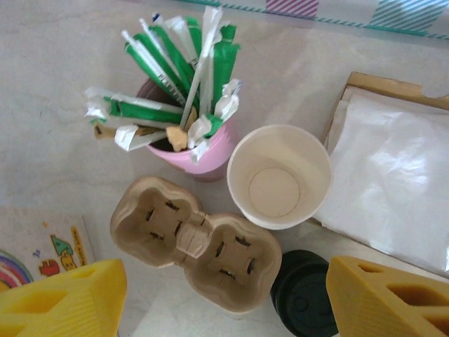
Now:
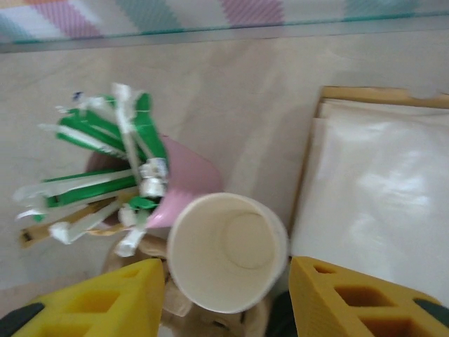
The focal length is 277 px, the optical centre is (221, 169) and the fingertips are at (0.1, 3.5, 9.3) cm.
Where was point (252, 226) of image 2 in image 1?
[278, 180]
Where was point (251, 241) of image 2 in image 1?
[275, 192]
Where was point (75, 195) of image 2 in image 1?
[132, 111]
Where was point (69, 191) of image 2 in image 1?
[132, 104]
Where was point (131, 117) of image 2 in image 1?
[217, 42]
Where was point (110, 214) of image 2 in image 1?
[157, 140]
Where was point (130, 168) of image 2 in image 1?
[178, 104]
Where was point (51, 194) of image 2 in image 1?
[120, 99]
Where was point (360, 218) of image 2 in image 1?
[370, 188]
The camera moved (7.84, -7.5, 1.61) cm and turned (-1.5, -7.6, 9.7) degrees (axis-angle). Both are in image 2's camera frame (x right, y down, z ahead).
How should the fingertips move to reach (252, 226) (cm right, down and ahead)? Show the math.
Match in image 1: (278, 180)
Lens distortion: small
Without the rotation = (278, 180) rotated by (1.5, 7.6, -9.7) degrees = (318, 160)
Parallax in x = 318 − 252 = 66 px
Pixels from centre = 318 − 221 = 97 px
Depth = (focal length × move right − pixels from centre × move ahead) / parallax = (277 × 7.84 − 97 × 1.61) / 66 = (2171.68 − 156.17) / 66 = 2015.51 / 66 = 30.5 cm
Right of the camera = (x − centre x) × depth / focal length = (252 − 221) × 30.5 / 277 = 3.4 cm
Down from the camera = (y − centre y) × depth / focal length = (226 − 169) × 30.5 / 277 = 6.3 cm
Offset = (right, down, depth) − fingertips = (3.4, 6.3, 30.5) − (0.1, 3.5, 9.3) = (3.3, 2.8, 21.2) cm
Is that point where the fingertips would close? no
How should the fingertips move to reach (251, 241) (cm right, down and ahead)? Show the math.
Match in image 1: (275, 192)
Lens distortion: small
Without the rotation = (275, 192) rotated by (1.5, 7.6, -9.7) degrees = (317, 173)
Parallax in y = 173 − 241 = -68 px
Pixels from centre = 173 − 169 = 4 px
Depth = (focal length × move down − pixels from centre × move ahead) / parallax = (277 × (-7.5) − 4 × 1.61) / (-68) = (-2077.5 − 6.44) / (-68) = -2083.94 / (-68) = 30.6 cm
Right of the camera = (x − centre x) × depth / focal length = (251 − 221) × 30.6 / 277 = 3.3 cm
Down from the camera = (y − centre y) × depth / focal length = (241 − 169) × 30.6 / 277 = 8.0 cm
Offset = (right, down, depth) − fingertips = (3.3, 8.0, 30.6) − (0.1, 3.5, 9.3) = (3.2, 4.5, 21.3) cm
Is that point where the fingertips would close? no
